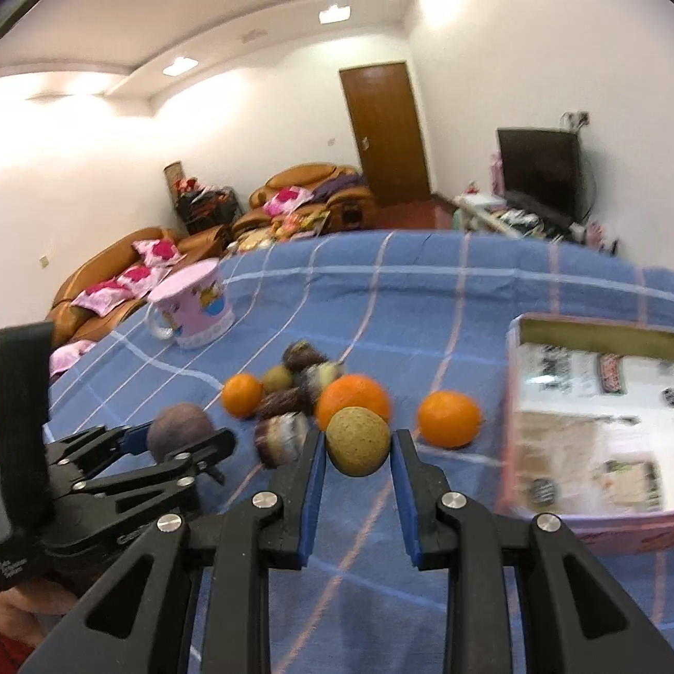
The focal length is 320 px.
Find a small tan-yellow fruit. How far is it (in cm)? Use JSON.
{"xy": [358, 438], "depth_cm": 11.3}
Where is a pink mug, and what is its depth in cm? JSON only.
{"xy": [191, 300], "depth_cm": 33.4}
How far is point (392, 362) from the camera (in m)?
0.27
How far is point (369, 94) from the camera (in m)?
3.07
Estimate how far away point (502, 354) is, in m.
0.24
